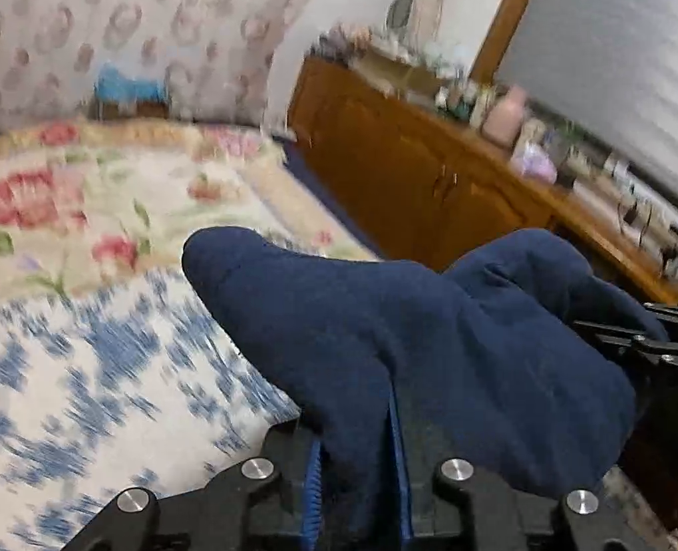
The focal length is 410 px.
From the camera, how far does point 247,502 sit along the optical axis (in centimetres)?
6.6

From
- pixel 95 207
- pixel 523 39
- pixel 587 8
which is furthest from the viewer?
pixel 523 39

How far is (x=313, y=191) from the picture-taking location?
3.809 ft

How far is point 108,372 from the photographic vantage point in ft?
0.71

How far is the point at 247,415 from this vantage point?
0.23 meters

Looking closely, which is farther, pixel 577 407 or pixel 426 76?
pixel 426 76

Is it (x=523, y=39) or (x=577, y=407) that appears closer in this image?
(x=577, y=407)

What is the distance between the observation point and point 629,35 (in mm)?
1113

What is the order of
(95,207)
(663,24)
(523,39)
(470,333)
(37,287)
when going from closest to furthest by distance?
(470,333) < (37,287) < (95,207) < (663,24) < (523,39)

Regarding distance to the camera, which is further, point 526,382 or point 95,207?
point 95,207

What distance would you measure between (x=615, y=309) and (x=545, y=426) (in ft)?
0.43

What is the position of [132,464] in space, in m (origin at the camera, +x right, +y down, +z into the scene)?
(-0.109, 0.097, 0.179)

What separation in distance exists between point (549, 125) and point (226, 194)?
1258 millimetres

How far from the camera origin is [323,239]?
3.116ft

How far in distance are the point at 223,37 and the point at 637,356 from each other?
76.76 inches

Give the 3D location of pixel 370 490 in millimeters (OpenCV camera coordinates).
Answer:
(7, 51, 88)

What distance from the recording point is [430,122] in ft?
4.66

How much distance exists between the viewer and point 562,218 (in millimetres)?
1099

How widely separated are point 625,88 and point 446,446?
174.4 cm

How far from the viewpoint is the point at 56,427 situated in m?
0.17

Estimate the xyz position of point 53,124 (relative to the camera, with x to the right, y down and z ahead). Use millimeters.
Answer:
(-854, -456, 950)

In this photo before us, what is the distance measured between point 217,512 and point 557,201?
1352 mm

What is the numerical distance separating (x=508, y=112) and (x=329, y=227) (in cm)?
98.2
